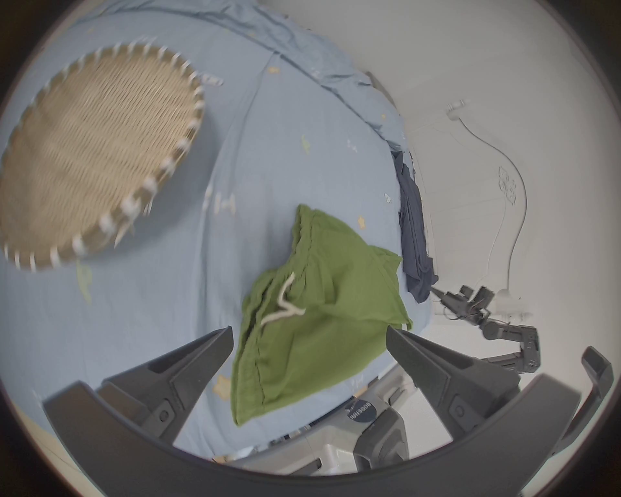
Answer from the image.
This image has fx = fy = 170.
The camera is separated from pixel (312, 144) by 0.334 meters.
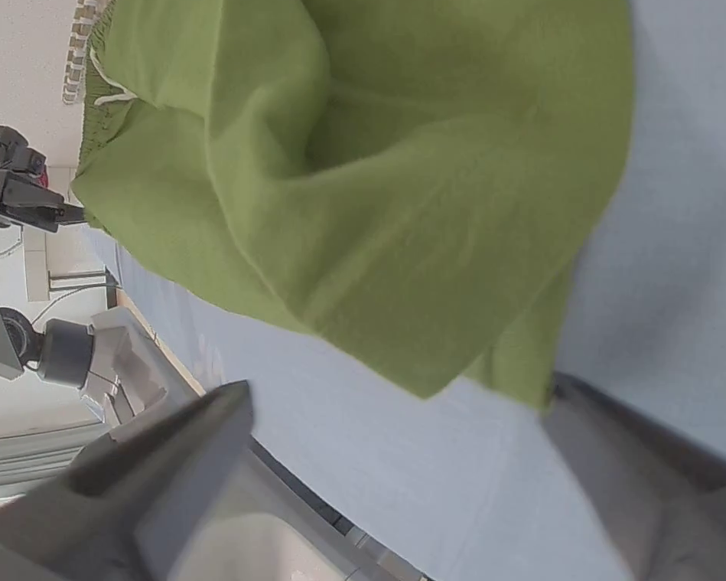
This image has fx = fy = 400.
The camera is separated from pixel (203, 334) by 0.273 meters.
